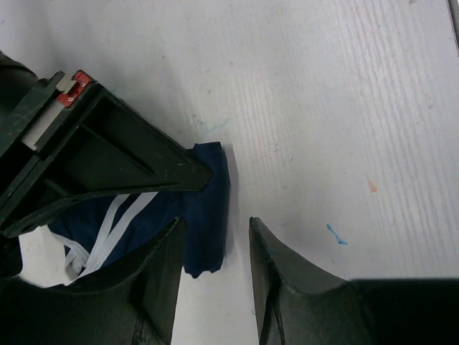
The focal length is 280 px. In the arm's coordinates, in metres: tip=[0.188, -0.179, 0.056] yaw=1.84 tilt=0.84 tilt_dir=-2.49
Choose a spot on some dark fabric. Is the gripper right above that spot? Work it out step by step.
Dark fabric: at (203, 208)
Spot straight below the gripper: (247, 205)
Error right in the image: about -0.023 m
Error up in the image: about 0.000 m
Image right, in the arm's axes = (cos(yaw), sin(yaw)) = (cos(1.84), sin(1.84)) = (-0.266, 0.964)
Image up, in the arm's axes = (-sin(yaw), cos(yaw)) = (-0.964, -0.266)
Move = error right * image right + error up * image up = -0.023 * (-0.266, 0.964) + 0.000 * (-0.964, -0.266) = (0.006, -0.022) m
Target = tip + move = (0.188, -0.179) + (0.006, -0.022) = (0.194, -0.201) m
Distance to move = sqrt(0.006^2 + (-0.022)^2) = 0.023 m
Lined up (within 0.02 m)? 0.023 >= 0.02, so no
